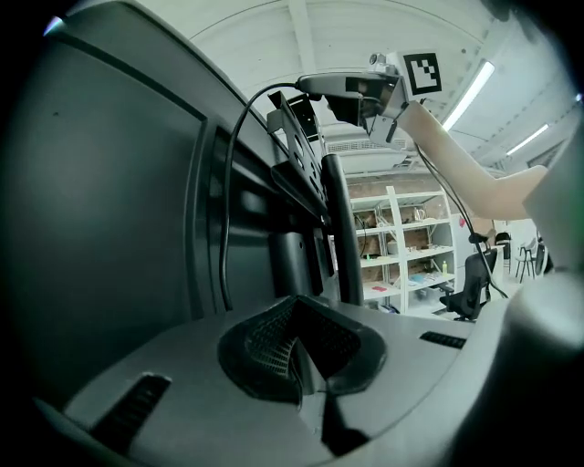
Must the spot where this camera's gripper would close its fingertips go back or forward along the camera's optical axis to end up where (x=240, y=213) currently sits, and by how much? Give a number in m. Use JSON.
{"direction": "forward", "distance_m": 0.060}

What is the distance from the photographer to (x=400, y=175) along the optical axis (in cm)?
230.3

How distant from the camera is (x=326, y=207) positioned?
0.27 m

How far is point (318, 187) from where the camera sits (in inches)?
8.79

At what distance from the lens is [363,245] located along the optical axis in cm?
228.1

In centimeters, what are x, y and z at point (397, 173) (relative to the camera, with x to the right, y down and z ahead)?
(206.5, -112.4, 231.8)

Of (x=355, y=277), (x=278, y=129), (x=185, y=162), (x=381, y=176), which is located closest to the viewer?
(x=185, y=162)

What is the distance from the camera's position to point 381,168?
7.140 feet

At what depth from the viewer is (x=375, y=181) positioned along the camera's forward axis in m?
2.39

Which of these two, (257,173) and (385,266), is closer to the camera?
(257,173)

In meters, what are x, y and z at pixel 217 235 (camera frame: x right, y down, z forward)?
(-0.080, 0.007, 0.131)

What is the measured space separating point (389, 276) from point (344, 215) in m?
2.45

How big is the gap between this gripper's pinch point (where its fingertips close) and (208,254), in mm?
93

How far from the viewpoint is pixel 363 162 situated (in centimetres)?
202.8

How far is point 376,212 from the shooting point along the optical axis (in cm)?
223.8

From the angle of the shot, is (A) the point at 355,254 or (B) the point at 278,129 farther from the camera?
(A) the point at 355,254

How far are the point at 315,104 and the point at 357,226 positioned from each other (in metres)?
1.56

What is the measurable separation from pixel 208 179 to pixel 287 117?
121mm

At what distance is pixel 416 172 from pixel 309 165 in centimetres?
335.9

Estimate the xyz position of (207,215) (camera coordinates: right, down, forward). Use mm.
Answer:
(-85, -13, 121)

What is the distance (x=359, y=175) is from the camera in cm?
232.9

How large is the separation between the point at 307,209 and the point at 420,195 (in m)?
2.32

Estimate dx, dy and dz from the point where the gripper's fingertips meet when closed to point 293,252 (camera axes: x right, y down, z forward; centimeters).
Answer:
(-1.1, -1.6, 11.5)

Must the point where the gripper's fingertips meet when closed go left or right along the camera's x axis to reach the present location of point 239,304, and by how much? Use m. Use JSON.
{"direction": "left", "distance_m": 0.068}

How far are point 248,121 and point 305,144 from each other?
13.9 cm

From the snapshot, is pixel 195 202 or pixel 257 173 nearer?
pixel 195 202

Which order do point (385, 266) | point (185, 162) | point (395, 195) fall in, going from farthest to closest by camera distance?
point (385, 266)
point (395, 195)
point (185, 162)
